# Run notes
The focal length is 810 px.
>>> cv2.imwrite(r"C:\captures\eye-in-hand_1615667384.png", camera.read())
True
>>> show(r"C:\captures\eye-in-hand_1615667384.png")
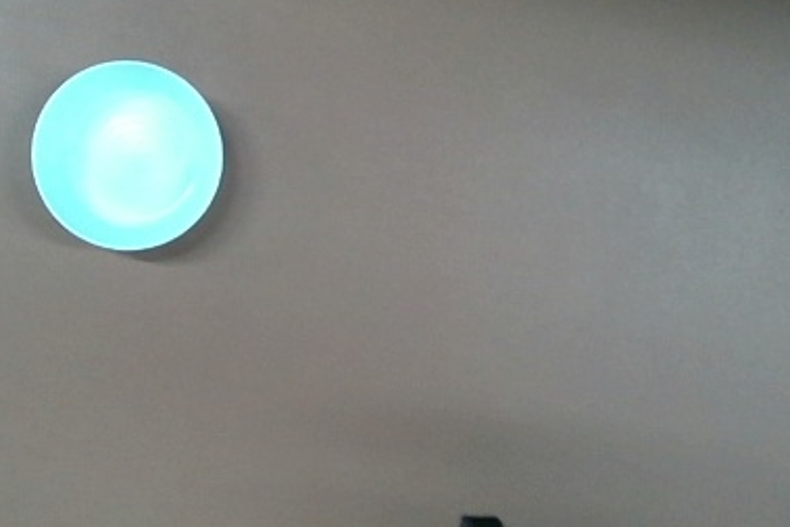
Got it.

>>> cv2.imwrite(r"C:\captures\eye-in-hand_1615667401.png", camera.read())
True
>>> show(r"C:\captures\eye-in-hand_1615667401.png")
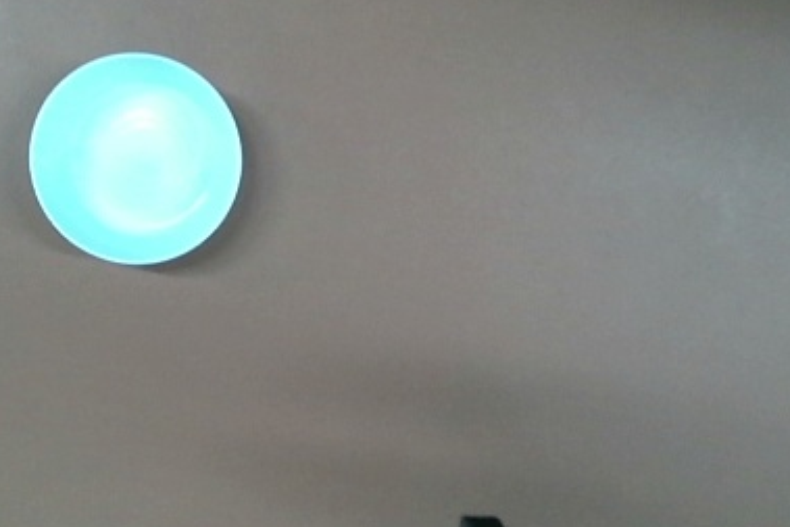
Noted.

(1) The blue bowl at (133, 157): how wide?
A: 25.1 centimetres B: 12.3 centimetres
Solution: B
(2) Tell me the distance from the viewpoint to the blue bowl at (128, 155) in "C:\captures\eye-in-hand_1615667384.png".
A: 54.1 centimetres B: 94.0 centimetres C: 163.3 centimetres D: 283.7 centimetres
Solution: A
